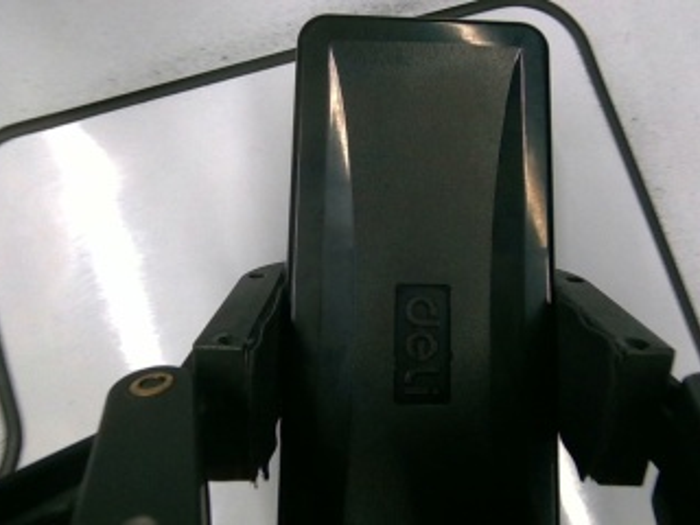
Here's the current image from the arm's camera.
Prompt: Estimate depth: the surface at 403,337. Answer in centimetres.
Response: 7.4

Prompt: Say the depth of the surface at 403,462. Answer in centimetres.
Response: 7.1

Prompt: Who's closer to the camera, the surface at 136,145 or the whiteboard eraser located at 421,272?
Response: whiteboard eraser located at 421,272

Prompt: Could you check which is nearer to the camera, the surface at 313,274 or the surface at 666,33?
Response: surface at 313,274

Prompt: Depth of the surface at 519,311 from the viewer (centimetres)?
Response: 7.5

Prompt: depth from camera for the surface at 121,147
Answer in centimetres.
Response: 11.4

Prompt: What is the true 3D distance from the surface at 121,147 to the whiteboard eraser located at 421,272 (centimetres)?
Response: 8.2

